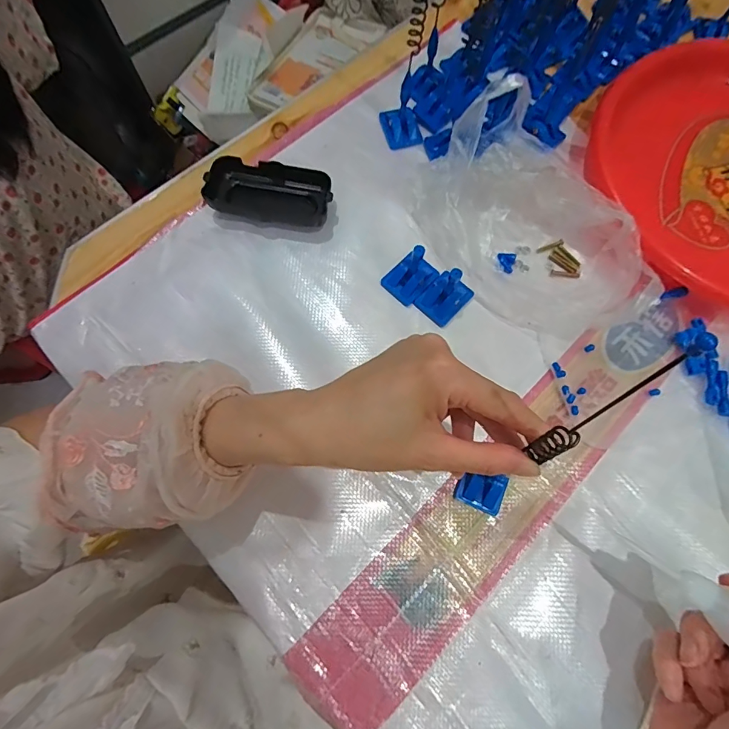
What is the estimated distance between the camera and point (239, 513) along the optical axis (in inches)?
12.44

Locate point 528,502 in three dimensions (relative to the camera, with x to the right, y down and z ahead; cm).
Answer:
(12.6, 10.5, 32.7)

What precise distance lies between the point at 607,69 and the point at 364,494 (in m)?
0.517

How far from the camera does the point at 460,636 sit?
0.298 meters

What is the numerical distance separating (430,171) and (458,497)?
27.4cm

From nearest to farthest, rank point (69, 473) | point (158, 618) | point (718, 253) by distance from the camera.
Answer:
point (69, 473)
point (158, 618)
point (718, 253)

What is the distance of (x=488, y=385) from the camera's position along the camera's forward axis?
221mm

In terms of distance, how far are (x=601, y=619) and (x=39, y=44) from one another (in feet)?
3.336

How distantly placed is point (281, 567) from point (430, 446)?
160 millimetres

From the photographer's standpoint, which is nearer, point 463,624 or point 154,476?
point 154,476

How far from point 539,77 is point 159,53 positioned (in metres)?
0.943

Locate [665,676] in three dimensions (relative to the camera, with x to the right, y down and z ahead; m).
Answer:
(0.178, 0.185, 0.253)

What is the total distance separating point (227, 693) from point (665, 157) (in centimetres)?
60.8

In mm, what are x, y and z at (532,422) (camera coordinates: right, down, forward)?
(89, 31, 227)

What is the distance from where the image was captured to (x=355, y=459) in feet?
0.760

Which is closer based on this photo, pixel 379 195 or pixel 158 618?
pixel 158 618

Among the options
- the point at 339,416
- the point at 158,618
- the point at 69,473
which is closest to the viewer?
the point at 339,416

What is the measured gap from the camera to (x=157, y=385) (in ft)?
0.843

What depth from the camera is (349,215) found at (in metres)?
0.403

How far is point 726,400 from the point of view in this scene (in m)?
0.349

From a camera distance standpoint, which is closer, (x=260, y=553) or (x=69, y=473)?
(x=69, y=473)

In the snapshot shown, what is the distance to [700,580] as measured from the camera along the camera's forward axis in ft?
0.803

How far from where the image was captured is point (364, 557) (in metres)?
0.313
